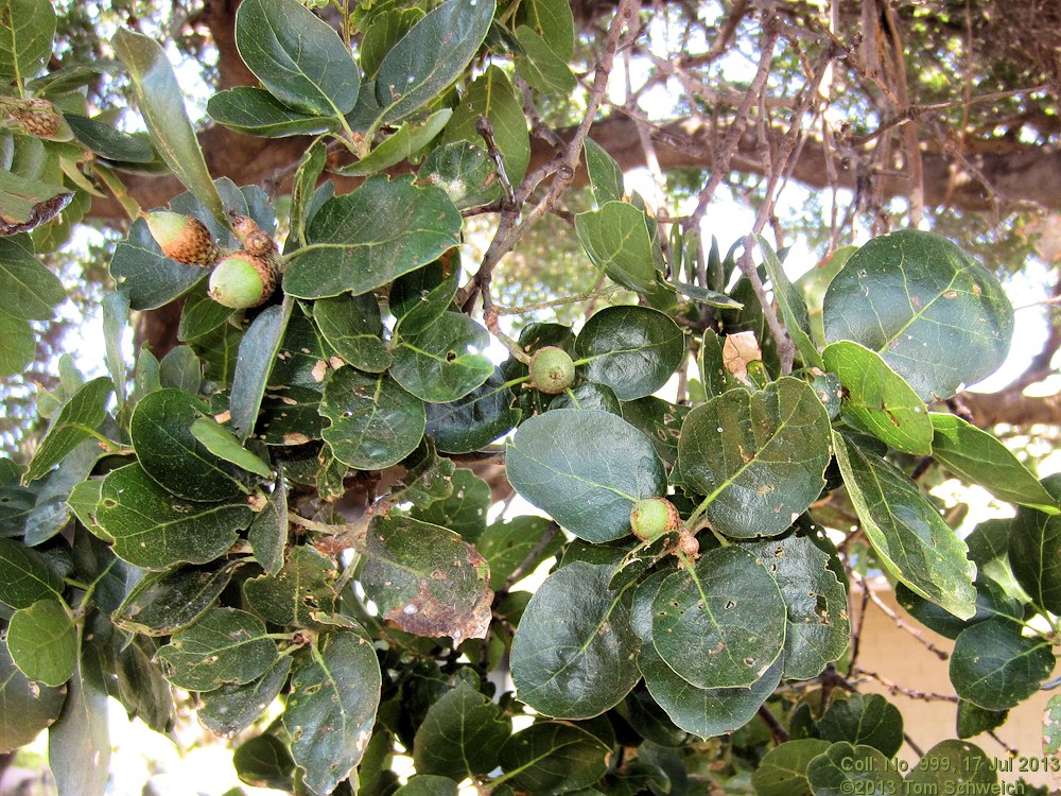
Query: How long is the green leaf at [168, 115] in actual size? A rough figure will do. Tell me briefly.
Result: around 2 in
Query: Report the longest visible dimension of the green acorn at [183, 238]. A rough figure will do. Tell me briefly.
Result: I'd put the green acorn at [183, 238] at 1 in.
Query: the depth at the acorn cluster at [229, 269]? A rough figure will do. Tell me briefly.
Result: Roughly 12 in from the viewpoint.
